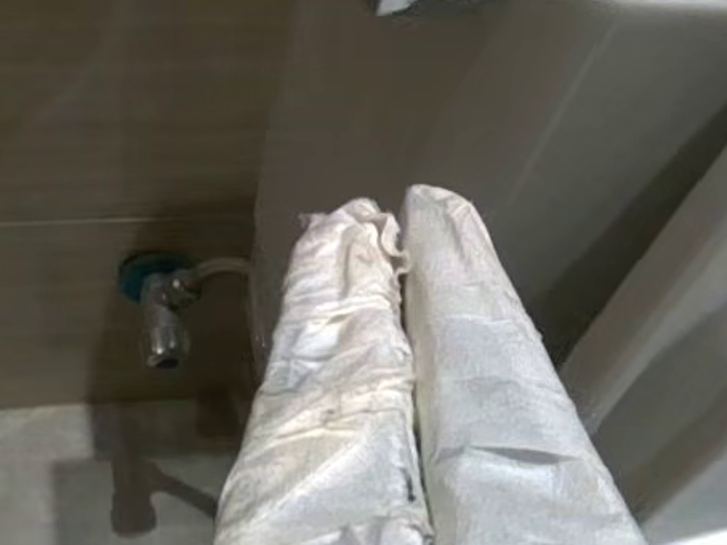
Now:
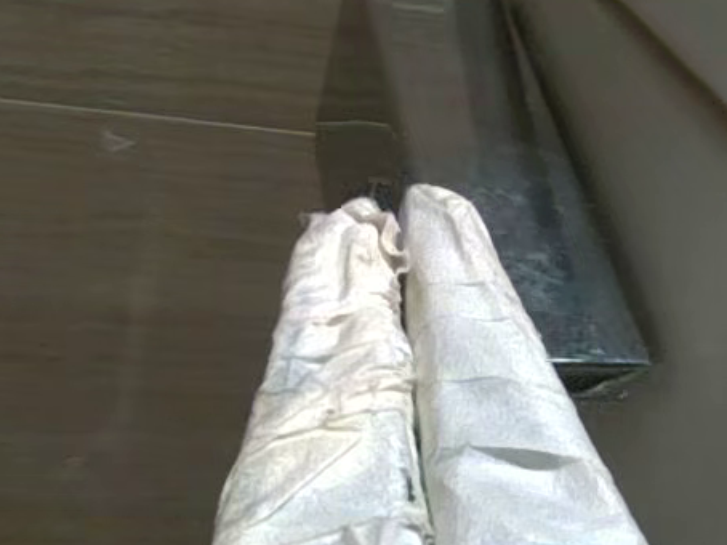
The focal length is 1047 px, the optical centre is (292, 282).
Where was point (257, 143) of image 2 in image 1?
out of view
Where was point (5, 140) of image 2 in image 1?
out of view
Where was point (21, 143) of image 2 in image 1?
out of view
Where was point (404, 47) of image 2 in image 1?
out of view
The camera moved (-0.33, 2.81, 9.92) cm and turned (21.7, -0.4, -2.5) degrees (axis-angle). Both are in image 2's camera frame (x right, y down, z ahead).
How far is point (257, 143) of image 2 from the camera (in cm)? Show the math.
In image 1: out of view, so can't triangulate
Depth ~ 39.6 cm
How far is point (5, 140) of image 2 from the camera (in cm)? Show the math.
In image 1: out of view, so can't triangulate
Depth ~ 38.0 cm
